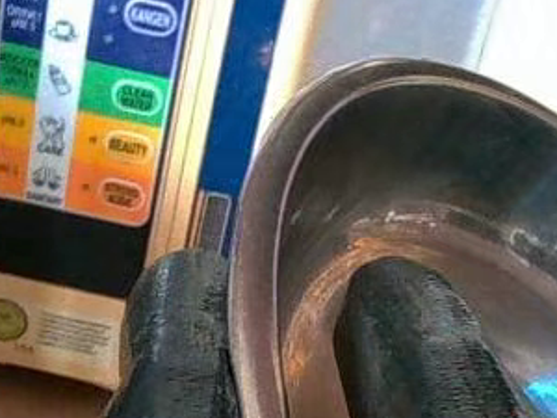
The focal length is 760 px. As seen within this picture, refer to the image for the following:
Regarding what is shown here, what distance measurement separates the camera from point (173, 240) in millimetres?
309

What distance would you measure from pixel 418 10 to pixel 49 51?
24.4cm

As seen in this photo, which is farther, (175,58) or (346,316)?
(175,58)

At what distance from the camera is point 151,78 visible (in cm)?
29.3

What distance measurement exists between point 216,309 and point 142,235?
22.7 cm

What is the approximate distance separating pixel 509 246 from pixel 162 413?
0.476 feet

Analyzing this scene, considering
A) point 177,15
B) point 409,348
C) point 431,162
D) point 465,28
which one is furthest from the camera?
point 465,28

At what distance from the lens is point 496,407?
66mm

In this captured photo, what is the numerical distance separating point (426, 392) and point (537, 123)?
0.411 feet

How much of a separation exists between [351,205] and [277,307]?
7.3cm

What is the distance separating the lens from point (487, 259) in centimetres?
18.8

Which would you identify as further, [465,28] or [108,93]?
[465,28]

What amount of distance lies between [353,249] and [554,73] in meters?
0.35

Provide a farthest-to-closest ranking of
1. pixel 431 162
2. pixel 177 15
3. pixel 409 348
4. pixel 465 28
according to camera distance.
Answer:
1. pixel 465 28
2. pixel 177 15
3. pixel 431 162
4. pixel 409 348

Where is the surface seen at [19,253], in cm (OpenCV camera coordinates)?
(-10.8, 1.9, 30.7)

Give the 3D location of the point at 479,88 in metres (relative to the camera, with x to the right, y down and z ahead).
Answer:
(0.043, -0.026, 0.166)

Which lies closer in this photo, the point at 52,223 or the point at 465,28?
the point at 52,223

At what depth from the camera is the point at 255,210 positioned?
9.7 centimetres

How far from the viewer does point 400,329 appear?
8.0cm

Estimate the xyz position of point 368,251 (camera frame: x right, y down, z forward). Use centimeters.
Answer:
(1.9, 1.0, 16.1)

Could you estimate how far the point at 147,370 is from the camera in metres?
0.07

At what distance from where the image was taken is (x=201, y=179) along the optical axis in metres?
0.30

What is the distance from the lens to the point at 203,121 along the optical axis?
0.977ft
